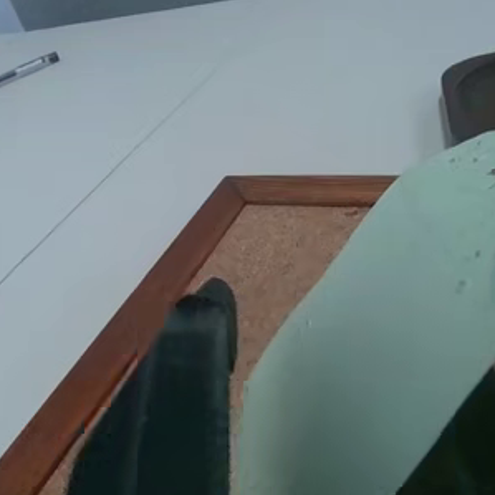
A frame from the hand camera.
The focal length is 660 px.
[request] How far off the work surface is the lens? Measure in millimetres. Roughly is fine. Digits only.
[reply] 146
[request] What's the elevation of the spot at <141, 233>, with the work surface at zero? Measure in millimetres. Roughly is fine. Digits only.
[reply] 0
